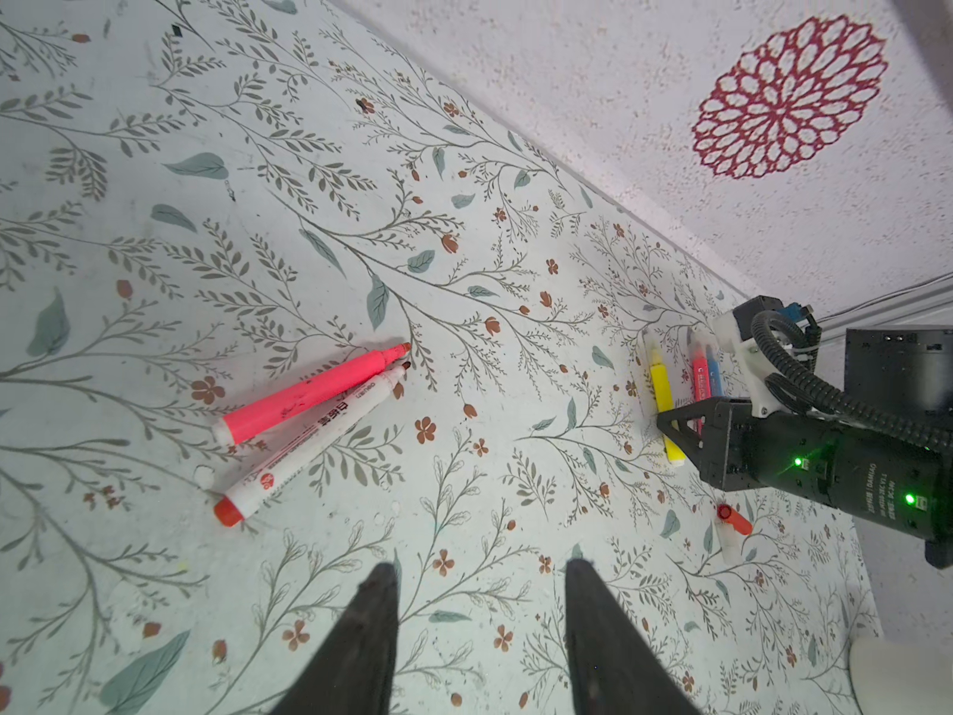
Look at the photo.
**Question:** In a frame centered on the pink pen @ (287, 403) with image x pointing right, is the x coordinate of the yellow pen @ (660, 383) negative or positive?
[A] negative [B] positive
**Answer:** B

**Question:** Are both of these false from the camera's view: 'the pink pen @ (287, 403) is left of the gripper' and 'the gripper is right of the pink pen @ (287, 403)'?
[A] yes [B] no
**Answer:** B

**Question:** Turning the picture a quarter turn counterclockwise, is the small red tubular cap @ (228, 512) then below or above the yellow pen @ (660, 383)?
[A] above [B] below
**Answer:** B

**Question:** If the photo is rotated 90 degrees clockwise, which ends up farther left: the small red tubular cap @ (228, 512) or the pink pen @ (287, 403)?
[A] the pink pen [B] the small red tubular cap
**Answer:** B

